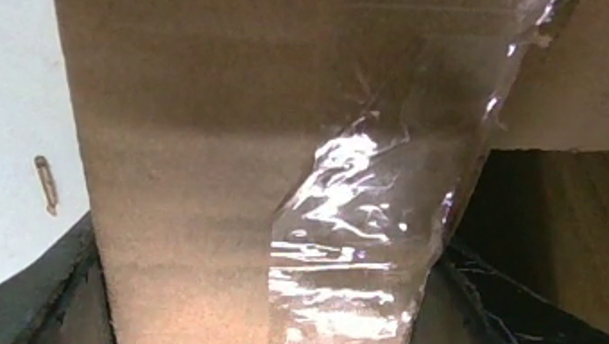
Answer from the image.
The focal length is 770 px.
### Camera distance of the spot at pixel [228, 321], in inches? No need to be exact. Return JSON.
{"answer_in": 5}

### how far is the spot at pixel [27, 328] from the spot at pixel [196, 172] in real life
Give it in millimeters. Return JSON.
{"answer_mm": 26}

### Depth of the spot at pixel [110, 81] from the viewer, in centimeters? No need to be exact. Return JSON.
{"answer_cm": 8}

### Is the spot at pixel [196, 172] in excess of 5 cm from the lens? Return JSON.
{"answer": true}

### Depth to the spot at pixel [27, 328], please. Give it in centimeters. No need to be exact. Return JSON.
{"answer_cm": 9}

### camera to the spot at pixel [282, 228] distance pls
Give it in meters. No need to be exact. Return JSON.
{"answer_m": 0.11}

